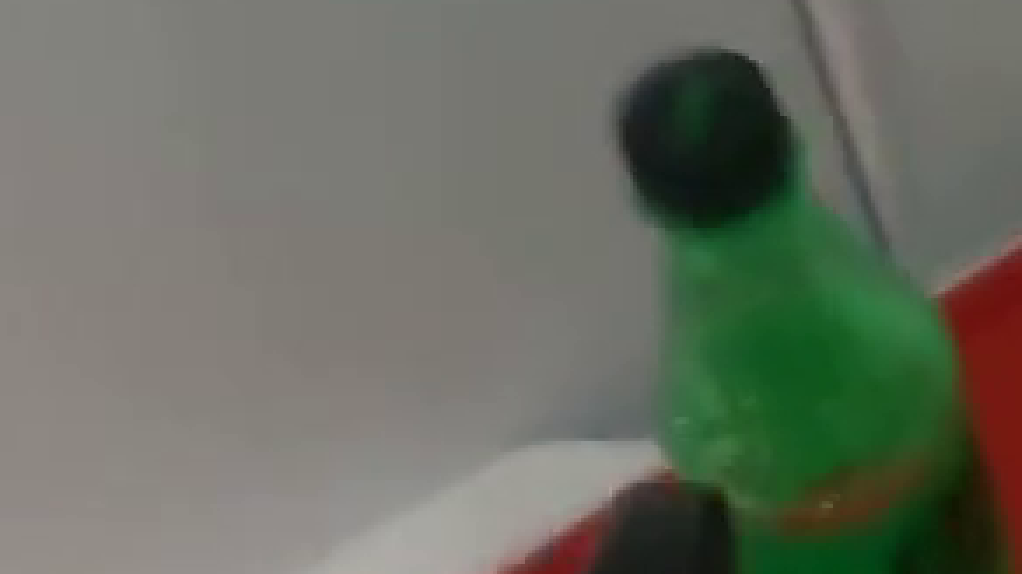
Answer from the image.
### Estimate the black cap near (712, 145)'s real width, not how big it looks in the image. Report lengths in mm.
28 mm

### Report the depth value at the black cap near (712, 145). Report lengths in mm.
356 mm

